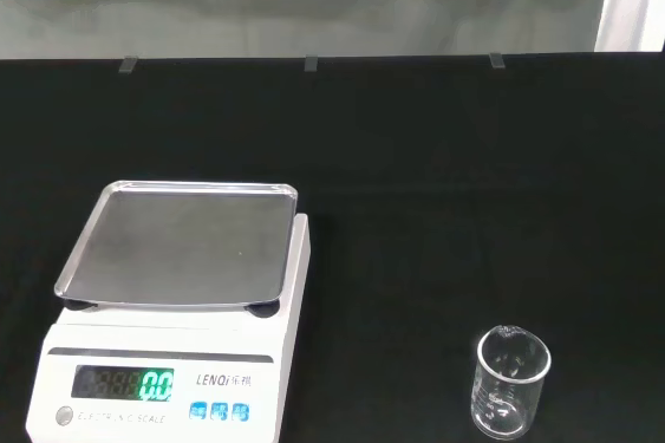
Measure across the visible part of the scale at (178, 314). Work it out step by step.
Actual size ~ 18.6 cm
Edge pixels: (64, 303), (294, 341)
Size in pixels = sqrt((294 - 64)**2 + (341 - 303)**2) = 233 px
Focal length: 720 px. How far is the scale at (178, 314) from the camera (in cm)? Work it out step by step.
Depth = focal length * actual size / size in pixels = 720 * 18.6 / 233 = 57.5 cm
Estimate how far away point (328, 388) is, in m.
0.602
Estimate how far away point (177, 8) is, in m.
1.109
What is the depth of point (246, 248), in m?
0.620
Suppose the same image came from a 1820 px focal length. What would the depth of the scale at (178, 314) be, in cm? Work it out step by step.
Depth = focal length * actual size / size in pixels = 1820 * 18.6 / 233 = 145.3 cm
